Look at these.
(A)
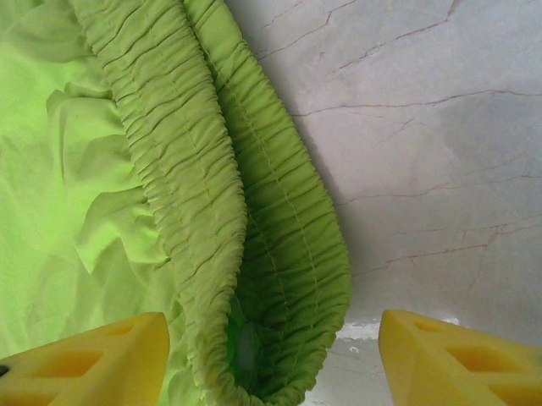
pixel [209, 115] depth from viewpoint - 0.11 m
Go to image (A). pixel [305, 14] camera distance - 0.11 m
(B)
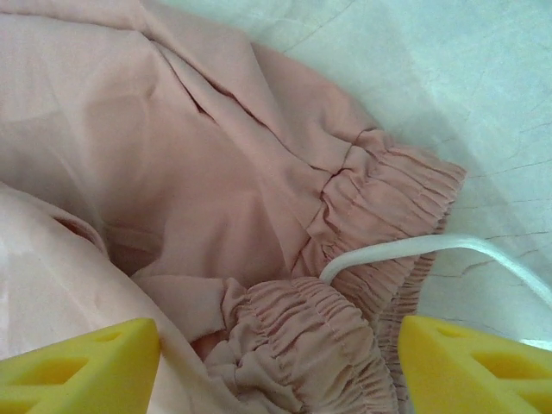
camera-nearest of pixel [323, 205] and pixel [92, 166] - pixel [323, 205]
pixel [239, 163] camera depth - 0.17 m
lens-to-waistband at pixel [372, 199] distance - 0.12 m
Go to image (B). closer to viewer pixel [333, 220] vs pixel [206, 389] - pixel [206, 389]
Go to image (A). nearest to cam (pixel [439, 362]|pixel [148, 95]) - pixel [439, 362]
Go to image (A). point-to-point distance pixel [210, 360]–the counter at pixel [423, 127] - 0.09 m
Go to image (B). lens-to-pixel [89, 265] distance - 0.13 m
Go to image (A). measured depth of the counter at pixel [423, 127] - 0.10 m
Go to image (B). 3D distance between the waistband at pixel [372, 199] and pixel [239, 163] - 0.07 m
